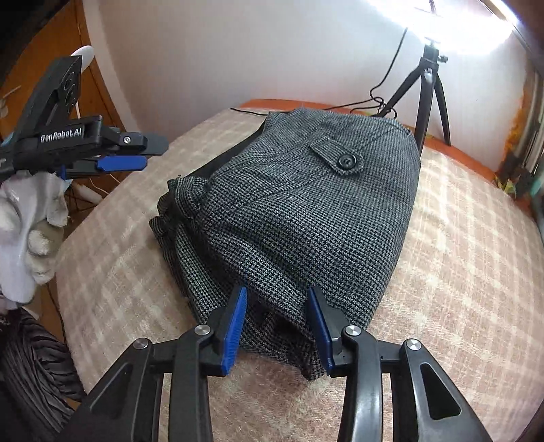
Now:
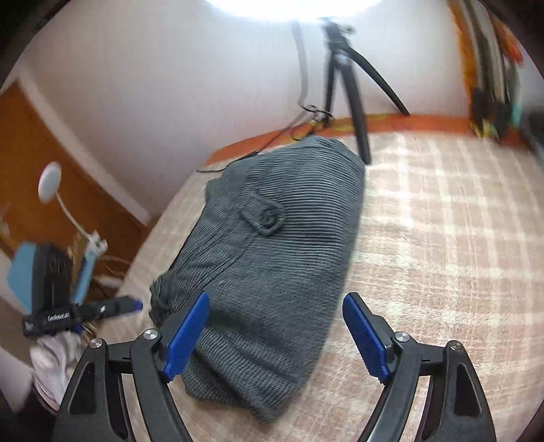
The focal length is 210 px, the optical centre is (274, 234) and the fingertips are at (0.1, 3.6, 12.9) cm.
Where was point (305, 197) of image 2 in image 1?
[385, 159]
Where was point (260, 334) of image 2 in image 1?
[337, 264]
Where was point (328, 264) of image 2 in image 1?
[401, 218]
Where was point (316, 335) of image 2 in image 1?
[386, 279]
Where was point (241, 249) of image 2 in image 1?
[310, 178]
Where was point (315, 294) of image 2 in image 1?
[392, 240]
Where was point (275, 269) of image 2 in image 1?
[352, 206]
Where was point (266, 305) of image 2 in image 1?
[346, 236]
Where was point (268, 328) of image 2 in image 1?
[348, 259]
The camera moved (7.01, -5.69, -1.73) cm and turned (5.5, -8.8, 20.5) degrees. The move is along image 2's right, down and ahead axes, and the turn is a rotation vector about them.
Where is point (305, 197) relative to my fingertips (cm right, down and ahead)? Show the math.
Match in image 1: (385, 159)
Lens distortion: too large to triangulate
Depth by eye ≈ 16.9 cm
Right of the camera = (x - centre x) · depth / focal length = (305 - 274) · 16.9 / 210 = 2.5 cm
Down from the camera = (y - centre y) · depth / focal length = (197 - 234) · 16.9 / 210 = -3.0 cm
From the fingertips = (right, down, depth) - fingertips = (2.5, -3.0, 16.9) - (0.1, 3.6, 12.9) = (2.4, -6.6, 4.0) cm
Is that point where the fingertips would close? no
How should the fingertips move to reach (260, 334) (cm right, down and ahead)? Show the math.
Match in image 1: (337, 264)
Lens distortion: small
Corrected for the turn = (337, 264) rotated by (-5.5, 8.8, -20.5) degrees = (386, 255)
Shift in x = 386 - 260 = 126 px
Pixels from centre = 386 - 274 = 112 px
Depth = (focal length · move right - pixels from centre · move ahead) / shift = (210 · 7.01 - 112 · (-1.73)) / 126 = (1472.1 - (-193.76)) / 126 = 1665.86 / 126 = 13.2 cm
Right of the camera ≈ -1.0 cm
Down from the camera ≈ 6.8 cm
From the fingertips = (right, down, depth) - fingertips = (-1.0, 6.8, 13.2) - (0.1, 3.6, 12.9) = (-1.1, 3.2, 0.3) cm
Is that point where the fingertips would close? no
